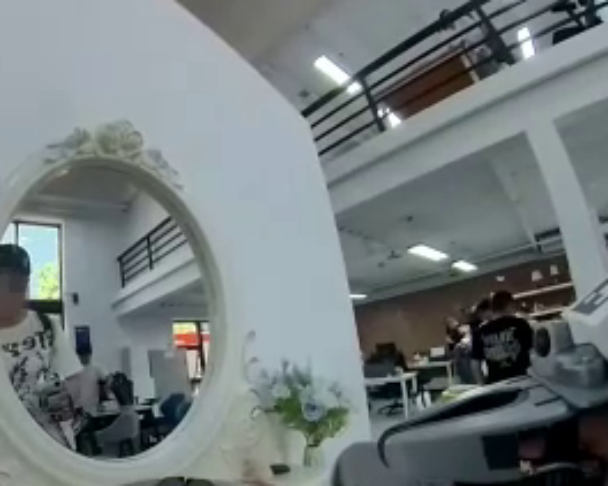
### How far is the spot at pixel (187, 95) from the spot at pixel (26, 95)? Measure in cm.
Approx. 46.1 cm.

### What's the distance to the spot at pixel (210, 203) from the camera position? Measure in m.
Approx. 0.828 m.

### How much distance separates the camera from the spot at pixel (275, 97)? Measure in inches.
Approx. 54.4 in.

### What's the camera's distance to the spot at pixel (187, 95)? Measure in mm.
Approx. 928 mm.

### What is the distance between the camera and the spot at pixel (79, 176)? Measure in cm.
Approx. 55.2 cm.

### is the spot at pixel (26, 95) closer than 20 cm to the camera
No.

